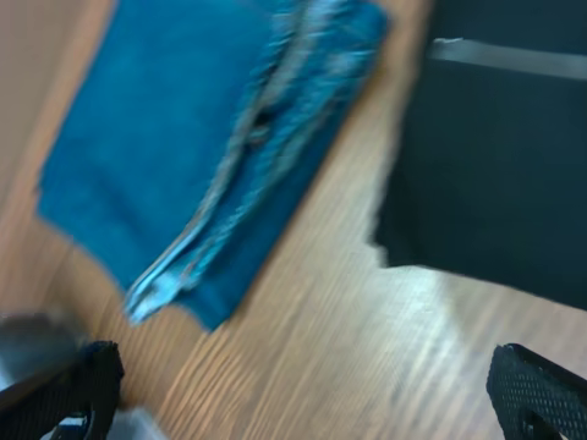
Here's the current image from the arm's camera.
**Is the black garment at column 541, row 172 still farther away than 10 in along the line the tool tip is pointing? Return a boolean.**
false

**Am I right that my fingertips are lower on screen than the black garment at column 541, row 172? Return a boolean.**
true

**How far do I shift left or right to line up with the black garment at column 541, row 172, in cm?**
right 13.2 cm

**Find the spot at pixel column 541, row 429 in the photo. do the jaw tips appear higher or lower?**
higher

